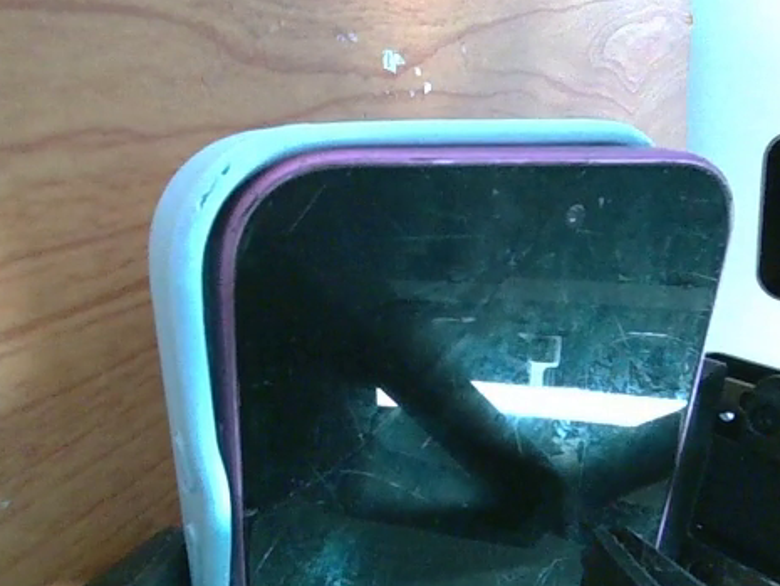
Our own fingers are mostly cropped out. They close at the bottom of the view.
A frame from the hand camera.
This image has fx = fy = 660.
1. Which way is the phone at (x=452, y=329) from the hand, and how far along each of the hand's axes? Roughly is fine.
1 cm to the right, 4 cm up and 0 cm forward in the gripper frame.
